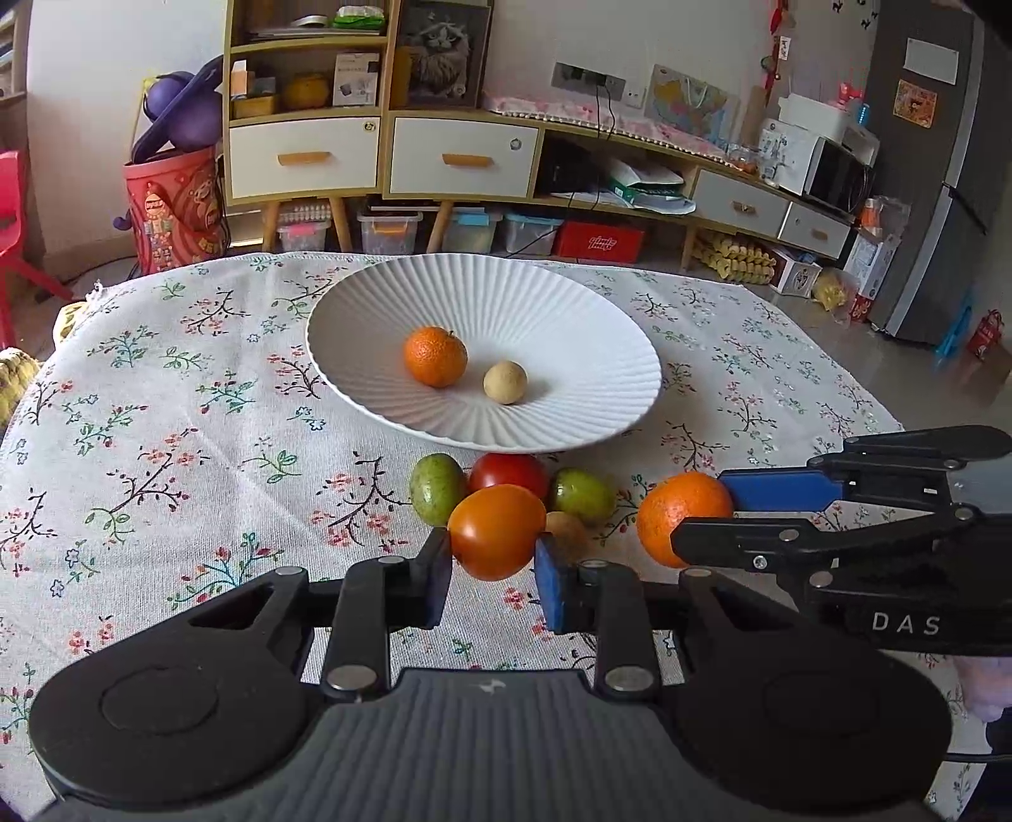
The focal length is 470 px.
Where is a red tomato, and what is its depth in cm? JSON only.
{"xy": [497, 526], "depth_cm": 14.3}
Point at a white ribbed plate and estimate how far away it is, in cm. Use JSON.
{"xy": [588, 361], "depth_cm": 28.9}
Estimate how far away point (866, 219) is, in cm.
134.0
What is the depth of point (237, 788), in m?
0.037
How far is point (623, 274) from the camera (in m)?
0.478
